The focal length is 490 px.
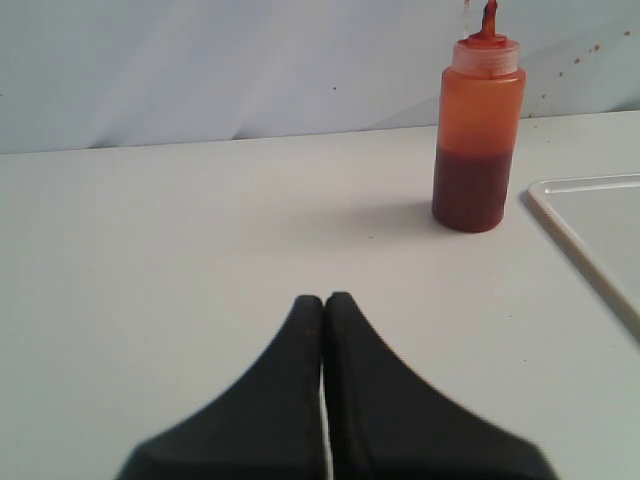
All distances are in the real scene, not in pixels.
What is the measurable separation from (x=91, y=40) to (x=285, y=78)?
0.235m

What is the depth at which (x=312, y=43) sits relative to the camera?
618mm

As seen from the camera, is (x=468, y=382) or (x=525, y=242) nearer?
(x=468, y=382)

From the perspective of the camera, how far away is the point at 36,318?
393 mm

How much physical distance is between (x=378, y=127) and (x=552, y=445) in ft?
1.590

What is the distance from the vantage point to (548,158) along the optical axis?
1.928ft

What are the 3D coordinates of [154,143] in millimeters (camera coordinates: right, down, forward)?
(-223, -101, 674)

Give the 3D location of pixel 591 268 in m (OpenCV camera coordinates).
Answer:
(0.222, 0.041, 0.405)

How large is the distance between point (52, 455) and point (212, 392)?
0.096m

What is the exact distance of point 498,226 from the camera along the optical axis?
0.470m

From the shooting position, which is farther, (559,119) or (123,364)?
(559,119)

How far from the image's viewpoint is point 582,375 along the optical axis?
31.6cm

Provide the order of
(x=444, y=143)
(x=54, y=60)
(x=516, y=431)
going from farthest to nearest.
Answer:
(x=54, y=60) → (x=444, y=143) → (x=516, y=431)

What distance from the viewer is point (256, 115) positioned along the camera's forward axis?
0.664m

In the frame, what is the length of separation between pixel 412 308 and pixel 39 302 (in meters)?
0.303

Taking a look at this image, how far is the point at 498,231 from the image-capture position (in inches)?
18.16

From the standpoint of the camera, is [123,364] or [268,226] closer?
[123,364]

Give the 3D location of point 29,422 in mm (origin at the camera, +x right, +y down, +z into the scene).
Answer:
(-181, 128, 311)

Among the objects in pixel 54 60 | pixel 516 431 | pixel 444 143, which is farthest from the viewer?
pixel 54 60

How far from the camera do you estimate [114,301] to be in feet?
1.322

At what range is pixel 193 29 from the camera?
59.7 centimetres

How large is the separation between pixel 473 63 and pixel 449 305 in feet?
0.640

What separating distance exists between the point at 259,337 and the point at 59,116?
1.519 ft
